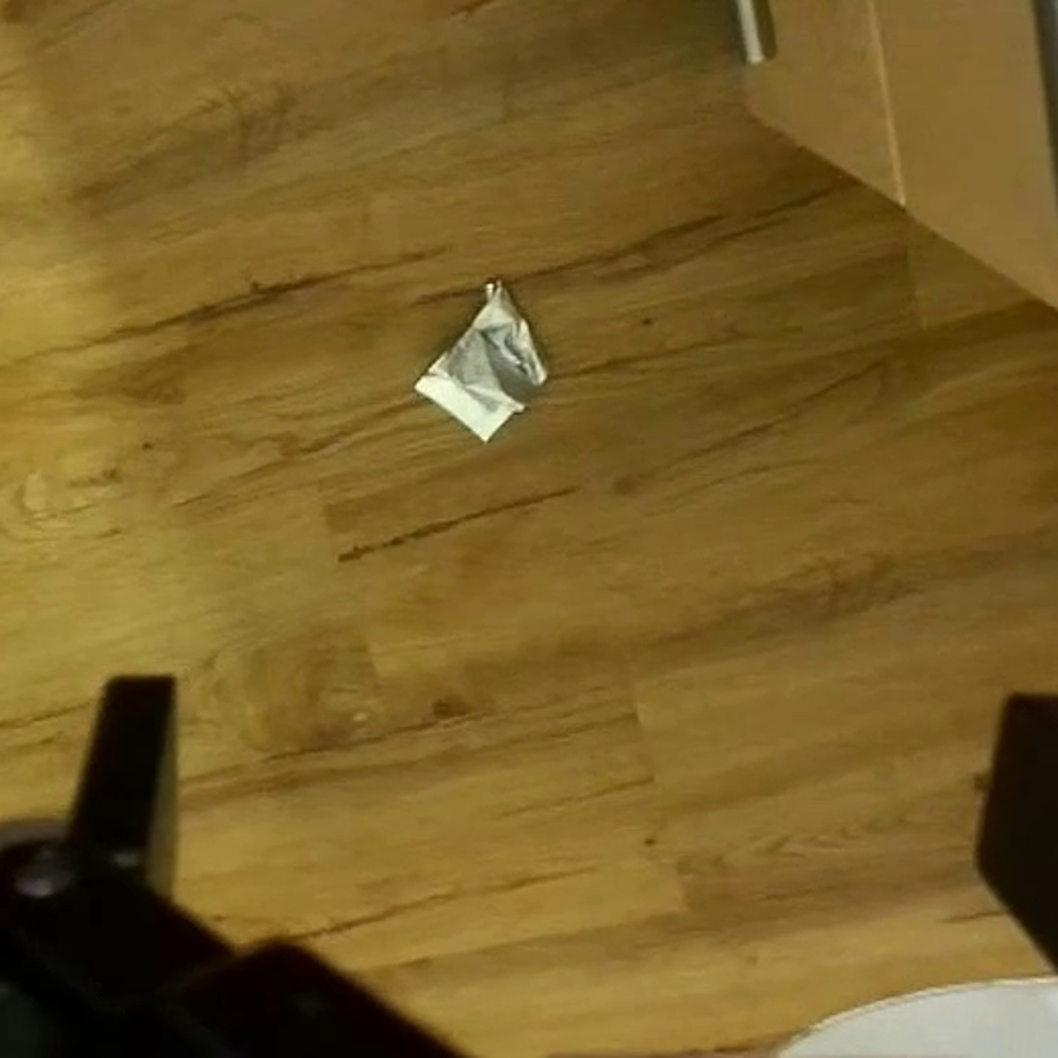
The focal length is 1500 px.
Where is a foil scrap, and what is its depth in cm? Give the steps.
Position in the image: (489, 362)
Endpoints: (453, 420), (527, 320)
Size in the image = √((527 − 453)² + (420 − 320)²) = 124 px
Actual size ≈ 8.0 cm
Depth = focal length × actual size / size in the image = 1500 × 8.0 / 124 = 96.8 cm
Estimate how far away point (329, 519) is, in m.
1.02
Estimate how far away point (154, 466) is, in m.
1.01
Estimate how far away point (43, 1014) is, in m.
0.11
